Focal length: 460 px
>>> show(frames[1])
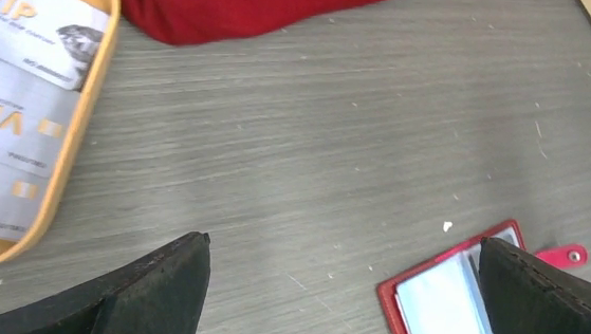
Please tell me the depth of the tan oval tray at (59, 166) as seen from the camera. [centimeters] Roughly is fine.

~26 cm

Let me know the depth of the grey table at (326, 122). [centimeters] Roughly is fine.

~36 cm

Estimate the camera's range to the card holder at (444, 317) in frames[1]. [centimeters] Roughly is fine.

~35 cm

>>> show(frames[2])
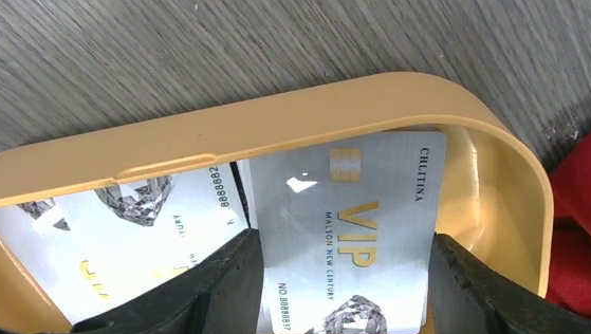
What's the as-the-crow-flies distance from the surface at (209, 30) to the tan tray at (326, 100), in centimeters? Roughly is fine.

~4 cm

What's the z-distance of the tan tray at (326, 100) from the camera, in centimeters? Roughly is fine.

~13 cm

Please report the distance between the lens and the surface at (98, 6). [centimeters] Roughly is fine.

~14 cm

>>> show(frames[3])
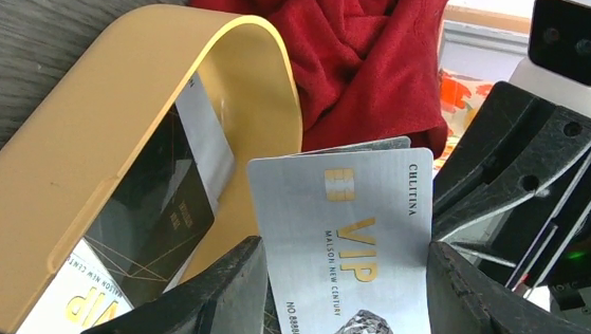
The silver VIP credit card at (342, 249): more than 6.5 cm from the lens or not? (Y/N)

Y

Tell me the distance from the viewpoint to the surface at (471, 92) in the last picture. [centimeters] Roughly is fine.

~36 cm

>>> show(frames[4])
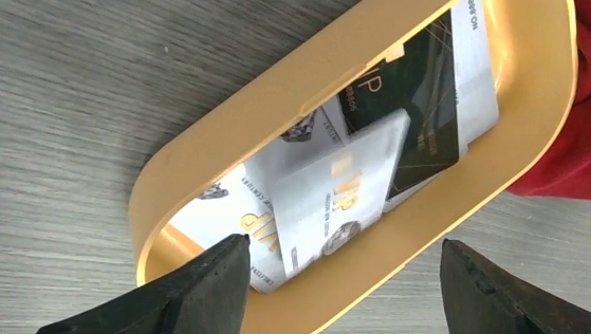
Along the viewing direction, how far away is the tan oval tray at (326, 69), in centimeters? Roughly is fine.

~15 cm

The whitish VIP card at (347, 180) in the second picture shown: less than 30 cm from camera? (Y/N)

Y

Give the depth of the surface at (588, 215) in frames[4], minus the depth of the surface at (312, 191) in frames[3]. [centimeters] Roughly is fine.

21 cm

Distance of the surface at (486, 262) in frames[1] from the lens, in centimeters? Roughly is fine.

~13 cm

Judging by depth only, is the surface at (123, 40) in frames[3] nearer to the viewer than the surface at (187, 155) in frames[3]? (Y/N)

Y

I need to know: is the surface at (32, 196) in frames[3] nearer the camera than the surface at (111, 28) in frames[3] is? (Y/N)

Y

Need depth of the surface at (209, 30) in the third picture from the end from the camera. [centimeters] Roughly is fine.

~14 cm

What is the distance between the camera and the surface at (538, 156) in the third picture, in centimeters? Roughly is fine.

~19 cm

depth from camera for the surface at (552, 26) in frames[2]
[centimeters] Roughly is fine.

~13 cm

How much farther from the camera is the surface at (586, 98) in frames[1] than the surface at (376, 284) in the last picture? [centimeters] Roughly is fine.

26 cm

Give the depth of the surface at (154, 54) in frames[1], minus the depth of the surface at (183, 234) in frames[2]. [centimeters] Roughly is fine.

17 cm

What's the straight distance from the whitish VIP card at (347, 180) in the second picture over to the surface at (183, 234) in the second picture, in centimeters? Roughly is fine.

~6 cm

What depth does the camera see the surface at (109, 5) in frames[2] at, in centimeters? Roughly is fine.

~14 cm

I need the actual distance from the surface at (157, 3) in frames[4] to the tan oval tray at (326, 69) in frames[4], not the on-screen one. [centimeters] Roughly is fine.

~6 cm

